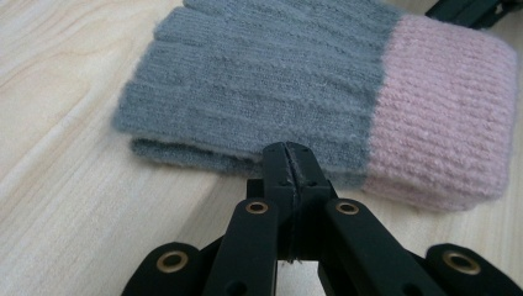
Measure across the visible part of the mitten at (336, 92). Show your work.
Actual size ≈ 15.5 cm
Opposite edges: (143, 59), (512, 123)
Size in pixels = sqrt((512 - 143)^2 + (123 - 59)^2) = 375 px
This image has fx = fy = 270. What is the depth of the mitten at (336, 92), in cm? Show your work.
Depth = focal length * actual size / size in pixels = 270 * 15.5 / 375 = 11.2 cm
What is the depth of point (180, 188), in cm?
11.2
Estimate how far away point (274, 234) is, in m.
0.06
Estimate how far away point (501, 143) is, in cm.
9.8
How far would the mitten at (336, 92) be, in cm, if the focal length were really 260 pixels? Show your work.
Depth = focal length * actual size / size in pixels = 260 * 15.5 / 375 = 10.7 cm
